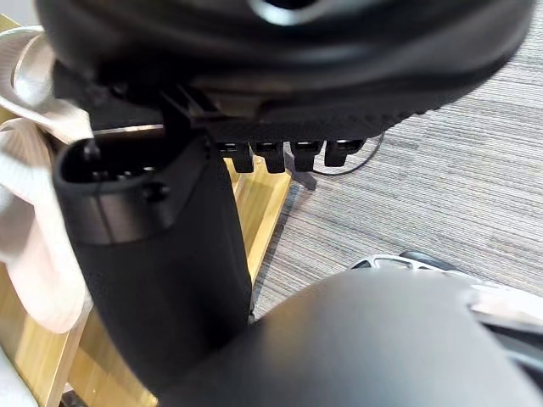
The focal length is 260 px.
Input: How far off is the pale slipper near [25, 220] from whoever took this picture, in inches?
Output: 9 in
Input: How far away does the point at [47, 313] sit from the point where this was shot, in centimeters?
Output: 20 cm
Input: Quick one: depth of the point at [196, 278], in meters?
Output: 0.05 m
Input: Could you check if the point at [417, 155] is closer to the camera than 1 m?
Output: yes
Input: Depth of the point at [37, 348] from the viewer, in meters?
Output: 0.24 m
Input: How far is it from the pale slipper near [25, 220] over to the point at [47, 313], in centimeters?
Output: 9 cm
